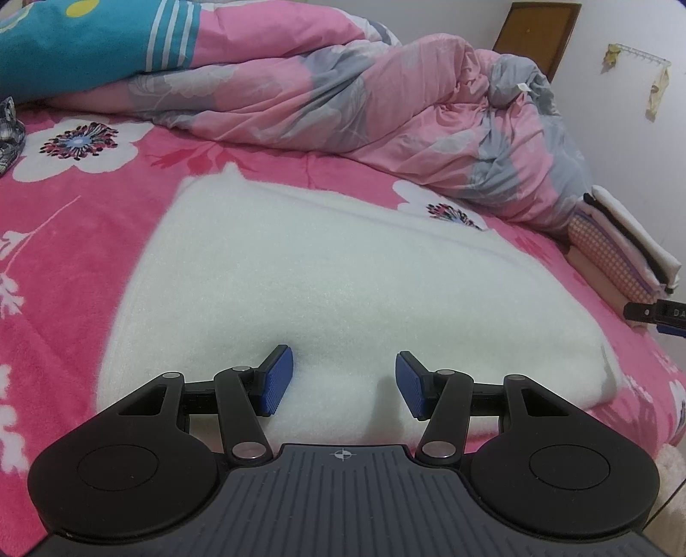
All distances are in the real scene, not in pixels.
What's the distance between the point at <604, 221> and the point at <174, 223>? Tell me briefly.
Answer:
My estimate is 775 millimetres.
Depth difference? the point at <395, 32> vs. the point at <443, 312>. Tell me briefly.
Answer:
My estimate is 1703 millimetres.
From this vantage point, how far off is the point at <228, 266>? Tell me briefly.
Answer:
About 170 millimetres from the camera.
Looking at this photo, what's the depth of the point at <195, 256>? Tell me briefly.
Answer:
Estimated at 163 millimetres.
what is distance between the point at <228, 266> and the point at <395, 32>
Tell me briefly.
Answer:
Around 2636 millimetres.
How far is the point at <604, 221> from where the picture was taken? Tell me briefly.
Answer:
Its depth is about 532 millimetres.
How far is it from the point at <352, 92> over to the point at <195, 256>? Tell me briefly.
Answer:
405 millimetres
